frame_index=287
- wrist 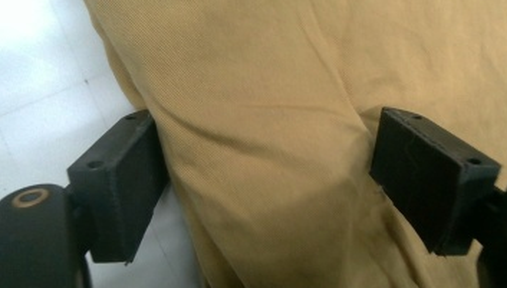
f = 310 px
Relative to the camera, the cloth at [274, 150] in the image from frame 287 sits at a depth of 9.2 centimetres.
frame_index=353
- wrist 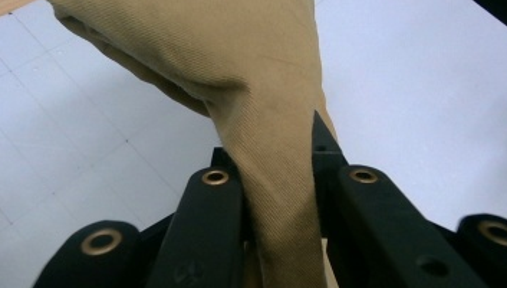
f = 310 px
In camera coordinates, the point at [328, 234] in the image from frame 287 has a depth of 9.4 centimetres.
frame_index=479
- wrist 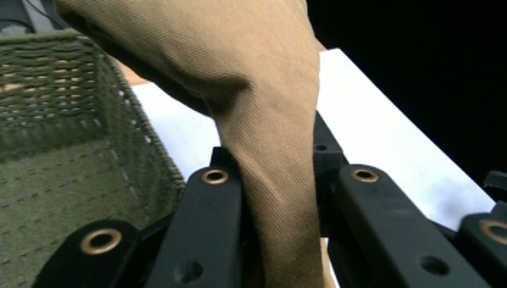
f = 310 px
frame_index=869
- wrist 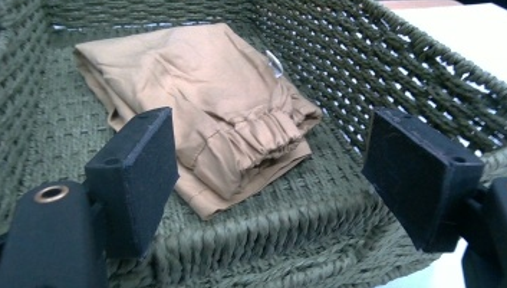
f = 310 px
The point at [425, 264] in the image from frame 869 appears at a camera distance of 20.1 centimetres.
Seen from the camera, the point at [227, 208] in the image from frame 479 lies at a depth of 6.9 centimetres.
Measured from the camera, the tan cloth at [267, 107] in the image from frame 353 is 8.6 centimetres away.
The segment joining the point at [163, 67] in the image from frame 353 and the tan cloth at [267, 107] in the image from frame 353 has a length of 3.2 centimetres.
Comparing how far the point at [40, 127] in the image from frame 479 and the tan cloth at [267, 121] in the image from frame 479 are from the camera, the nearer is the tan cloth at [267, 121] in the image from frame 479.
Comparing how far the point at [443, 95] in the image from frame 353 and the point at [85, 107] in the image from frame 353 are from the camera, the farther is the point at [443, 95] in the image from frame 353.
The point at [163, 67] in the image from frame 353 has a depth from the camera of 8.9 centimetres.
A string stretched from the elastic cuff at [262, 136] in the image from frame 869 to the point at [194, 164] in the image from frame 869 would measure 5.1 centimetres.
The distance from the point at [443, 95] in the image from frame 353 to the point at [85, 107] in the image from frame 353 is 32.9 centimetres.
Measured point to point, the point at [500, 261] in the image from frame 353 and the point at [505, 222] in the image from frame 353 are 1.3 centimetres apart.
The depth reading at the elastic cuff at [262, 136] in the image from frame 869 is 21.4 centimetres.
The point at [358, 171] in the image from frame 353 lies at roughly 8.1 centimetres from the camera.
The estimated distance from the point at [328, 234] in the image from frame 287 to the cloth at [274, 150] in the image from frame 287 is 3.0 centimetres.
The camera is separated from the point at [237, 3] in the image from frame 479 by 9.5 centimetres.
